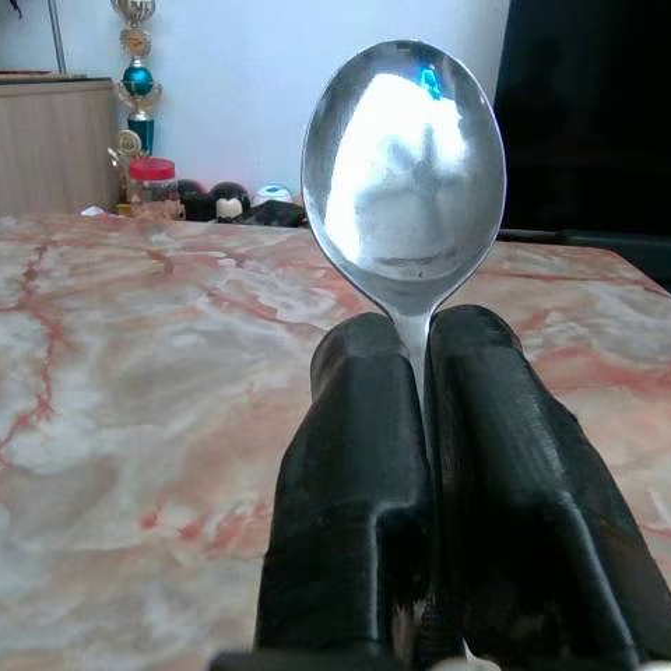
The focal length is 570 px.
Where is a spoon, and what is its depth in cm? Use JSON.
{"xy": [403, 168], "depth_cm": 11.2}
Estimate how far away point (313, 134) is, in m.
0.112
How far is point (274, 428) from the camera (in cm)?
36.1
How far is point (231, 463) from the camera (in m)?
0.328
